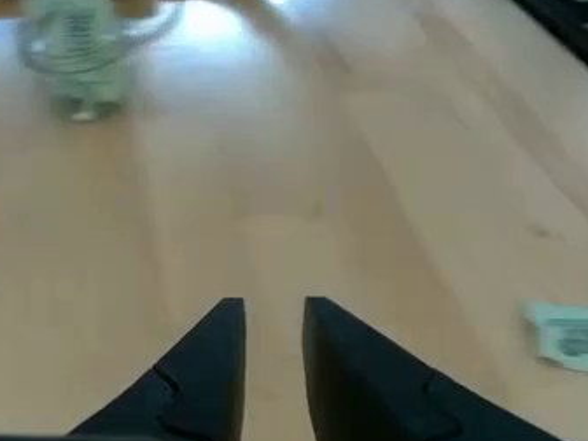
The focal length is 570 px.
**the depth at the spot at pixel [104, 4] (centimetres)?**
About 35.3 cm.

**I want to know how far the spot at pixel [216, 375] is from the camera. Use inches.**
About 2.8 in.

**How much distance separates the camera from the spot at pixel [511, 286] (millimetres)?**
About 308 mm.

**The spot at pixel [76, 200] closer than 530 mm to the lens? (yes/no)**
Yes.

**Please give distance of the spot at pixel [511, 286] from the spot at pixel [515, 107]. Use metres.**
About 0.159 m.

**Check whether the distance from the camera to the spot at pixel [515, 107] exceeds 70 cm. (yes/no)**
No.

